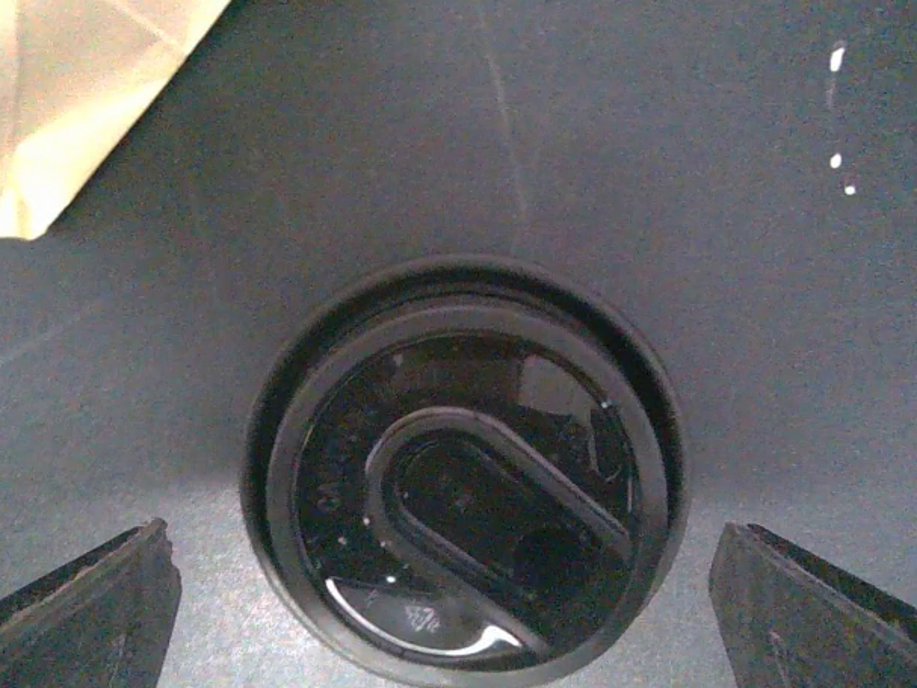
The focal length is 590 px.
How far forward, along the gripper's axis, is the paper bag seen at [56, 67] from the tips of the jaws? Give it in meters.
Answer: 0.037 m ahead.
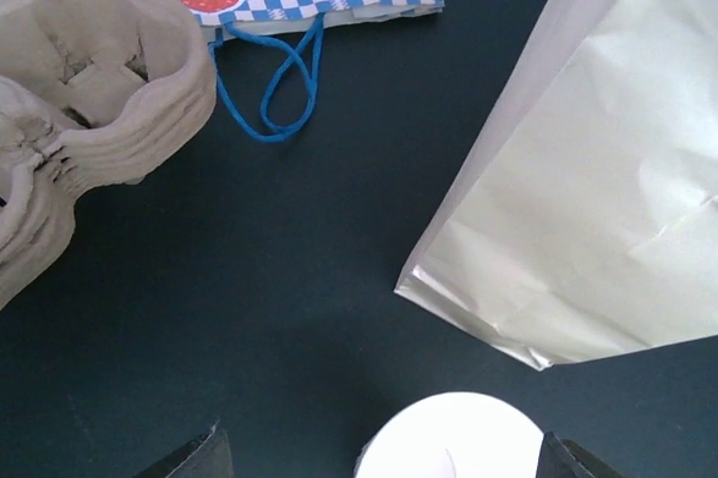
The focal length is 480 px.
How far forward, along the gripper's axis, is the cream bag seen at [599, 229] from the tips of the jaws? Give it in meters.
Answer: 0.082 m ahead.
